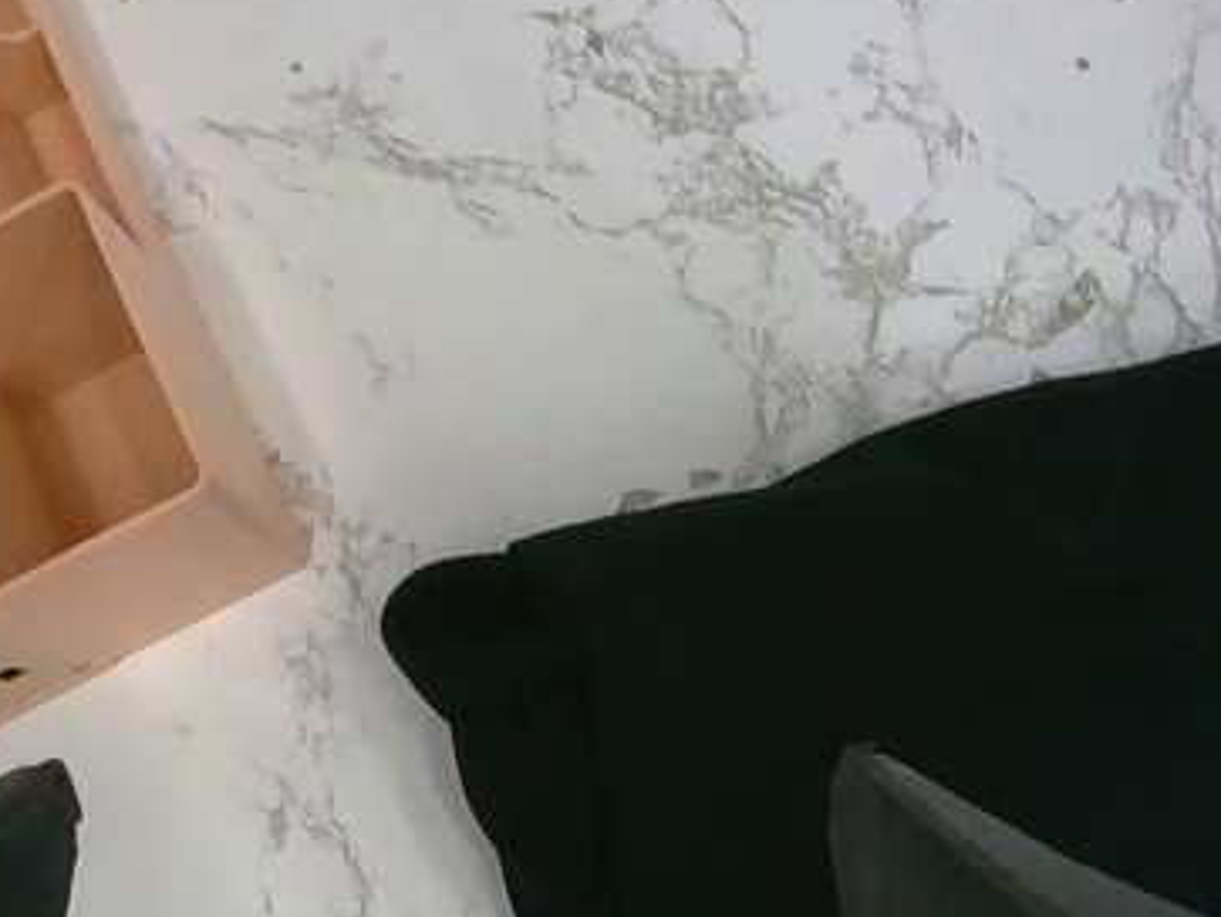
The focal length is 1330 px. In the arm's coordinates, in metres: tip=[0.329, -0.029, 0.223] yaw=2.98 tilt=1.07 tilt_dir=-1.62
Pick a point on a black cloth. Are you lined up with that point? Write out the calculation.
Black cloth: pixel (1178, 608)
Where the gripper would land if lowered vertically: (595, 838)
Error right in the picture ≈ 0.136 m
Error up in the picture ≈ 0.052 m
Picture right, in the arm's axes = (cos(yaw), sin(yaw)) = (cos(2.98), sin(2.98)) = (-0.987, 0.161)
Picture up, in the arm's axes = (-sin(yaw), cos(yaw)) = (-0.161, -0.987)
Move = error right · picture right + error up · picture up = 0.136 · (-0.987, 0.161) + 0.052 · (-0.161, -0.987) = (-0.143, -0.029) m
New position = tip + move = (0.329, -0.029) + (-0.143, -0.029) = (0.186, -0.058) m
Length of the move = √((-0.143)² + (-0.029)²) = 0.146 m
Lined up (within 0.02 m)? 0.146 ≥ 0.02, so no
